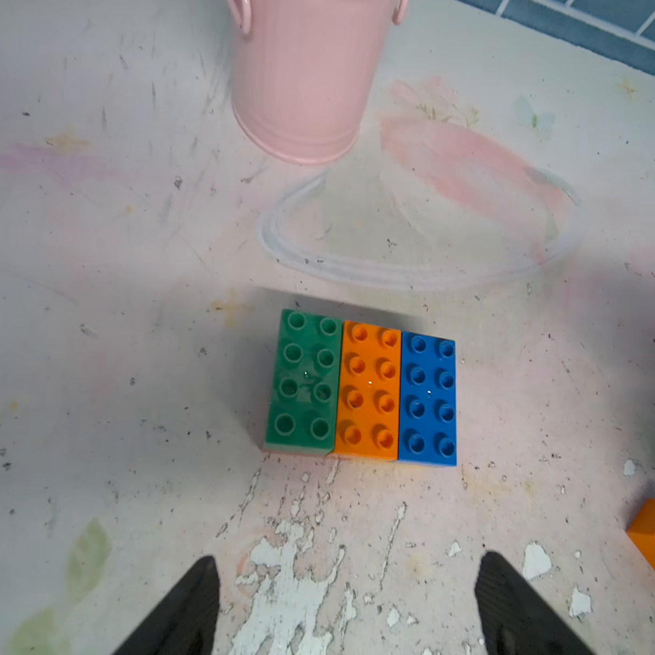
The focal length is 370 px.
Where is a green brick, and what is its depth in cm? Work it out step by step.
Pixel: (304, 397)
Edges: (298, 452), (316, 315)
Apparent size = √((316 − 298)² + (452 − 315)²) = 138 px
True size ≈ 6.5 cm
Depth = focal length × true size ÷ apparent size = 370 × 6.5 ÷ 138 = 17.4 cm
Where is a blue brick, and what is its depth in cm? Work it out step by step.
Pixel: (428, 353)
Edges: (400, 398), (455, 399)
Apparent size = √((455 − 400)² + (399 − 398)²) = 55 px
True size ≈ 3.0 cm
Depth = focal length × true size ÷ apparent size = 370 × 3.0 ÷ 55 = 20.2 cm
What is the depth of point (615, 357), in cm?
28.2
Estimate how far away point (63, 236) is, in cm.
21.1
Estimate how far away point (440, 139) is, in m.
0.305
